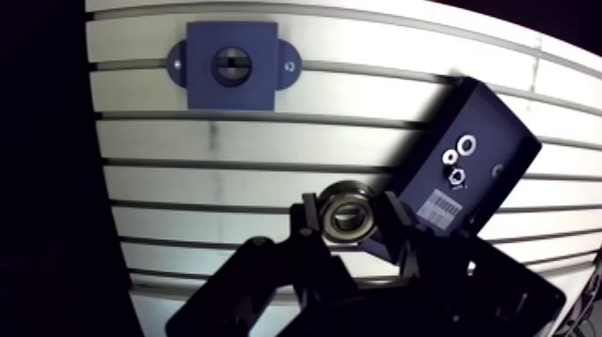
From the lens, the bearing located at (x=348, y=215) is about 180mm away.
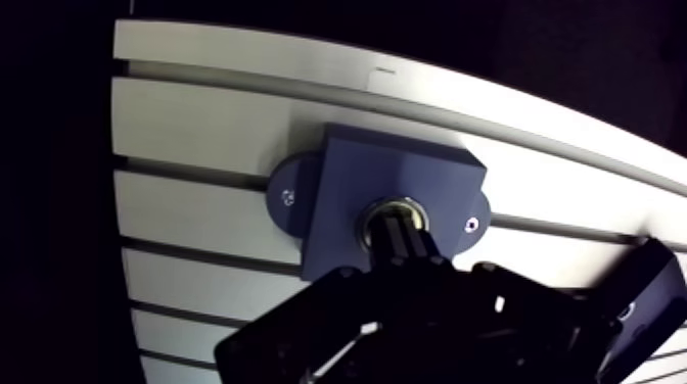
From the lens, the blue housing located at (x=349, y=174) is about 168mm away.
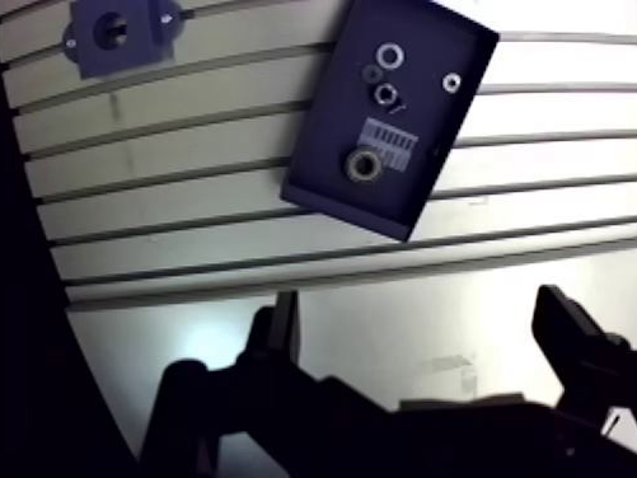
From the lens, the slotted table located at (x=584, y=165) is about 445mm away.
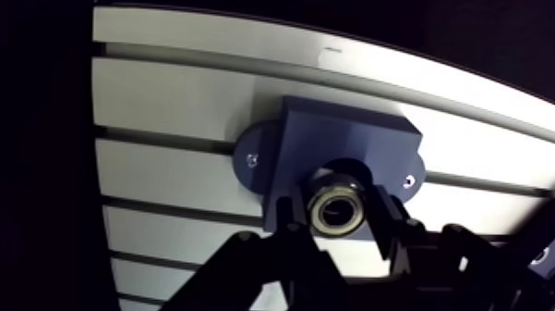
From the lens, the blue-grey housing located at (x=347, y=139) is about 178mm away.
